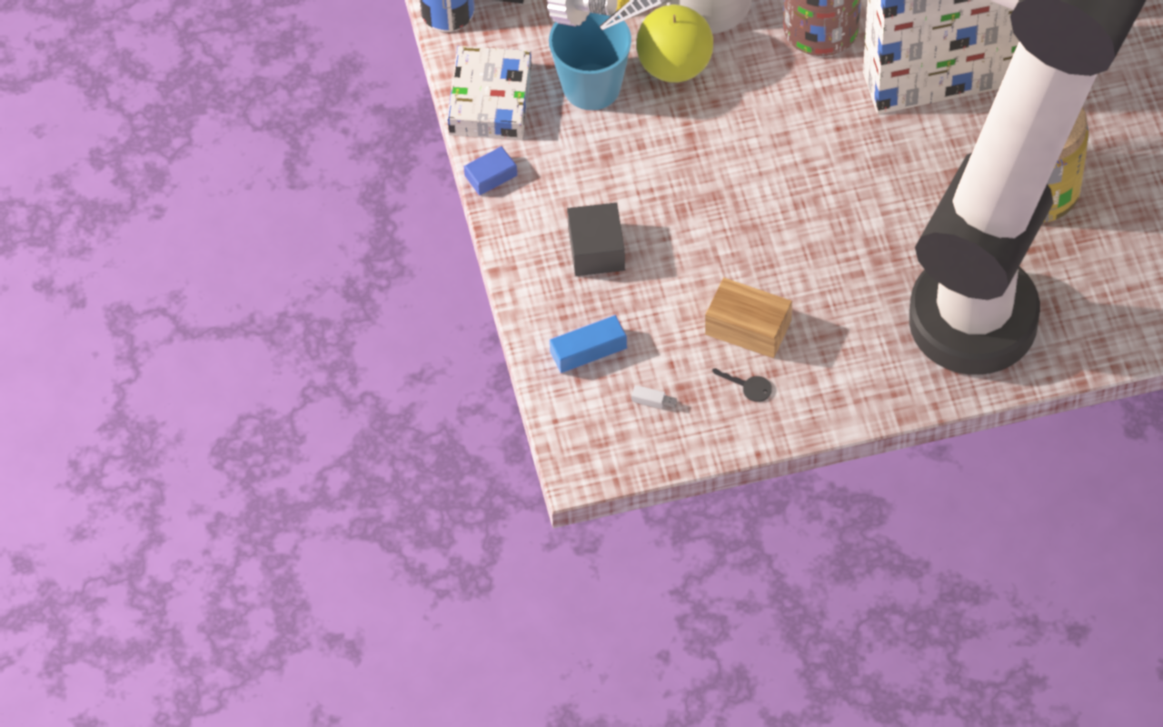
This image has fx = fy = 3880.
The depth of the cup at [591, 60] is 3.77 metres.
The distance from the camera to the box at [490, 93] comes out to 3.73 metres.
The estimated depth of the block at [748, 317] from the camera is 3.58 metres.
The distance from the camera to the key at [750, 385] is 3.58 metres.
The distance from the camera to the surface at [988, 180] is 3.35 metres.
Looking at the surface at [935, 345] and the surface at [825, 673], the camera sits closer to the surface at [935, 345].
The camera is separated from the surface at [1134, 52] by 3.77 metres.
